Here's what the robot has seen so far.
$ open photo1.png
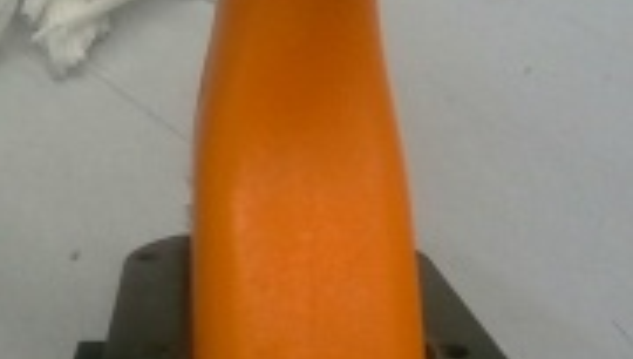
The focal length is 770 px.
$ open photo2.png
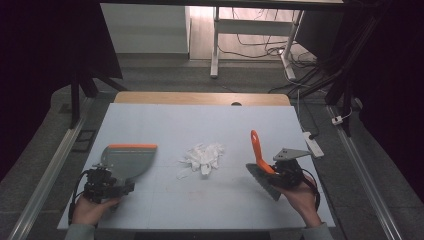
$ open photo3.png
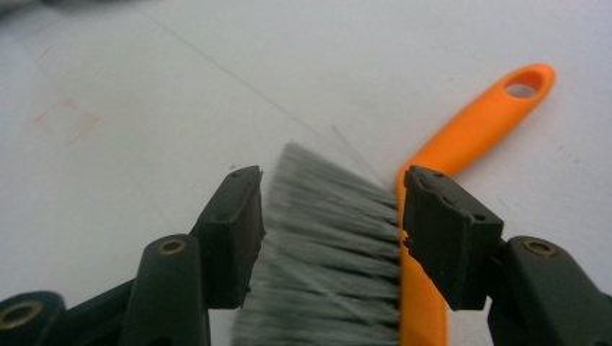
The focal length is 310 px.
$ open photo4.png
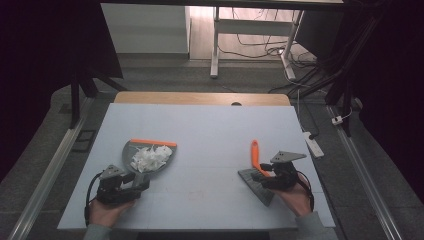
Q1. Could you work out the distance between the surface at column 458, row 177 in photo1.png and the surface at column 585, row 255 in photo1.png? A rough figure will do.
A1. 4 centimetres

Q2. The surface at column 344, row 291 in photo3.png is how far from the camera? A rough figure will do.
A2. 14 centimetres

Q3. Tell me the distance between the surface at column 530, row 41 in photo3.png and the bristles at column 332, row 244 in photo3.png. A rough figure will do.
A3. 19 centimetres

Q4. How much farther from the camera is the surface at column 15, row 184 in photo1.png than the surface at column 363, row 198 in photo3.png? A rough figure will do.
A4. 5 centimetres

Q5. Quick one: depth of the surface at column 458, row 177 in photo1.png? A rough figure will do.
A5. 22 centimetres

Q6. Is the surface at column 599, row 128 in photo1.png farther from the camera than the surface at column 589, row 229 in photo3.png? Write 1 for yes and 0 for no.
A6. 1

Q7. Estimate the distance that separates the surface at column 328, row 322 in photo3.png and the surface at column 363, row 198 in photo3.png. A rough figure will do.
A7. 6 centimetres

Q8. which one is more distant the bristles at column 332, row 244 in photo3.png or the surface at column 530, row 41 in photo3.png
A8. the surface at column 530, row 41 in photo3.png

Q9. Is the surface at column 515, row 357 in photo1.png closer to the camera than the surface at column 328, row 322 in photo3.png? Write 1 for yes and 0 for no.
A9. 0

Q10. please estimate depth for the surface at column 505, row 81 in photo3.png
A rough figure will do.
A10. 18 centimetres

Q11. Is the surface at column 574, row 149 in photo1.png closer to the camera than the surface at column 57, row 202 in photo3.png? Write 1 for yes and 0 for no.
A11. 0

